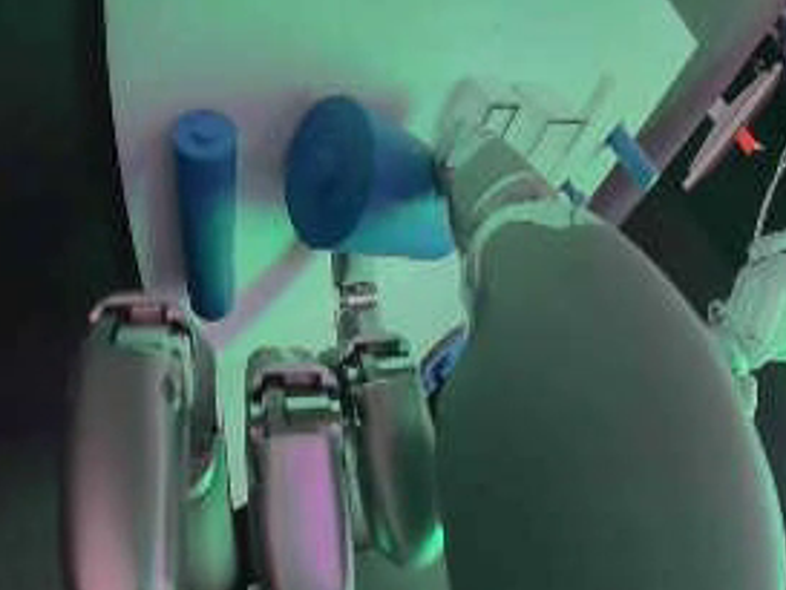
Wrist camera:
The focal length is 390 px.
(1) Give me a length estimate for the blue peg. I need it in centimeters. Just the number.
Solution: 4.5
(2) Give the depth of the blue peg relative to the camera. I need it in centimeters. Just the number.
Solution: 7.4
